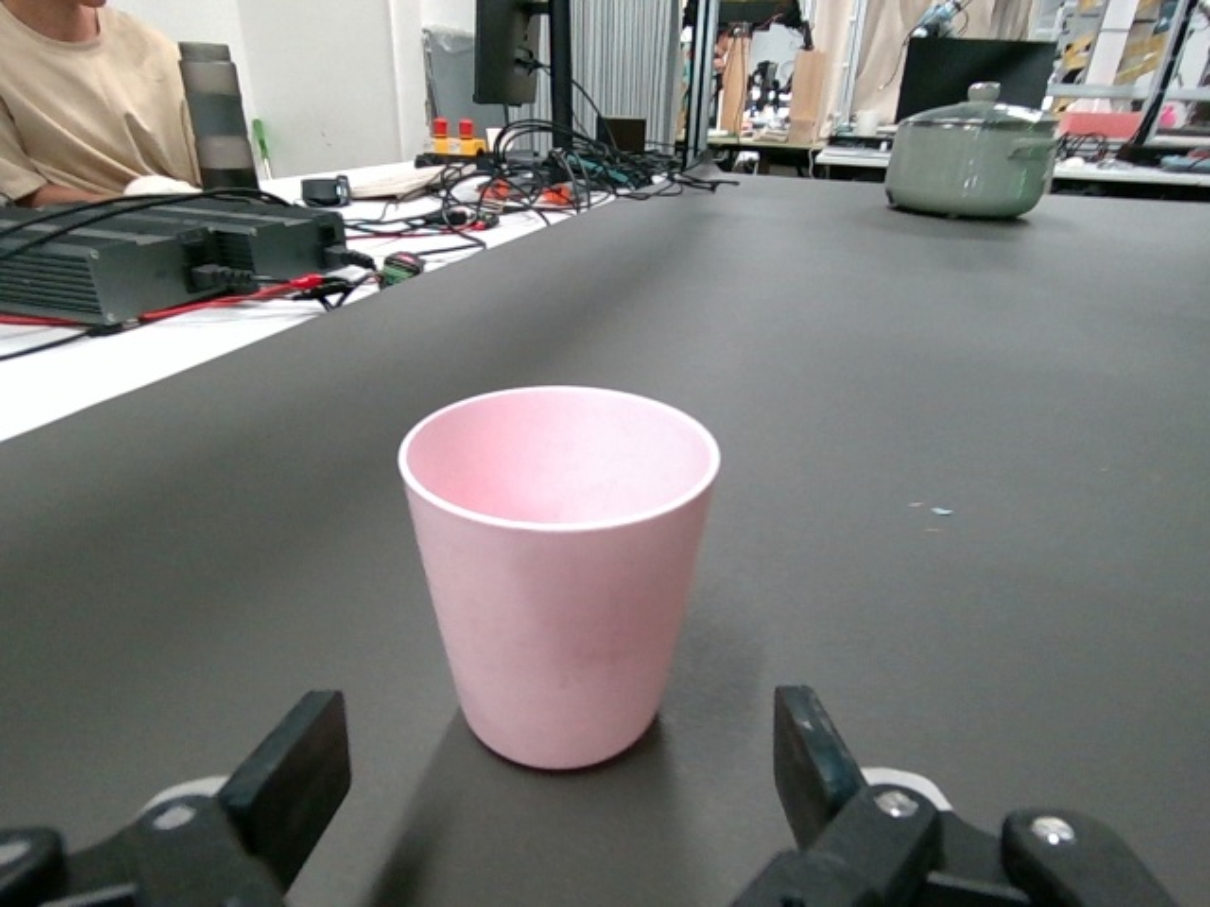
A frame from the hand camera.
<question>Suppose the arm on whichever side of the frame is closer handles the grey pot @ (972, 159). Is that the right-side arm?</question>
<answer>yes</answer>
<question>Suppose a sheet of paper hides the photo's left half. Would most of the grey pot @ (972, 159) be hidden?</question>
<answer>no</answer>
